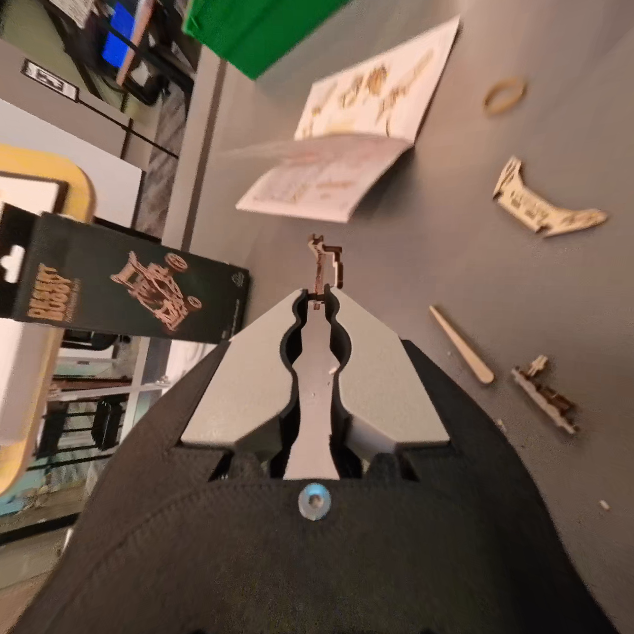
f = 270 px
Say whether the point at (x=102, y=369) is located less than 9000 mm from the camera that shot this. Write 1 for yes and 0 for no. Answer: 1
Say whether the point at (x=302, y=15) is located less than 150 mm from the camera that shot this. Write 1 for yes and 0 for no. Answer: 0
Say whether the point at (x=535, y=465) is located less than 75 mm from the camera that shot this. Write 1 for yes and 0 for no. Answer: 0
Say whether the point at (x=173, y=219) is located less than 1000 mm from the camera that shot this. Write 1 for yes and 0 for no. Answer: 1
